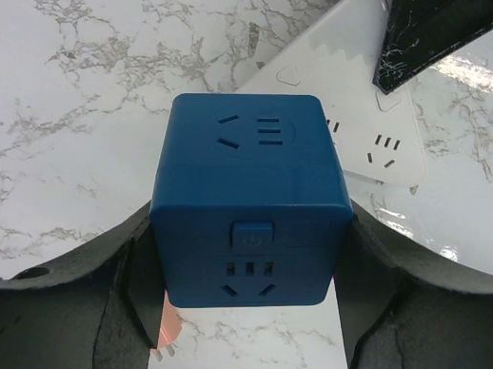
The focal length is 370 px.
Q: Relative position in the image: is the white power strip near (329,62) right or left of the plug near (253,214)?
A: right
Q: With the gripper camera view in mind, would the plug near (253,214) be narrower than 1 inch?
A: no
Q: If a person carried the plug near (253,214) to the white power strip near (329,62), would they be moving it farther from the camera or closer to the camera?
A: farther
